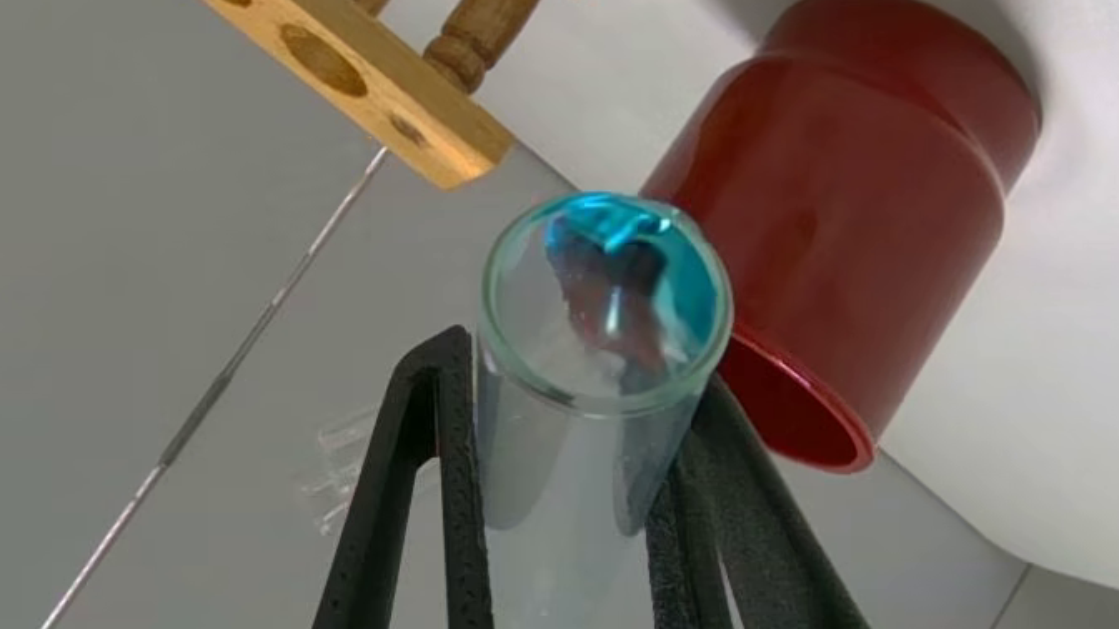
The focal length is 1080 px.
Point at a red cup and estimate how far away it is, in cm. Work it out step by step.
Location: (851, 152)
Edge pixels: (683, 131), (965, 292)
Apparent span = sqrt((965 - 683)^2 + (292 - 131)^2) = 325 px
Actual span ≈ 7.3 cm
Depth = focal length * actual span / apparent span = 1080 * 7.3 / 325 = 24.3 cm
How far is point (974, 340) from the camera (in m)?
0.370
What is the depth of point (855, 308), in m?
0.226
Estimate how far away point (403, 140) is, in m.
0.243
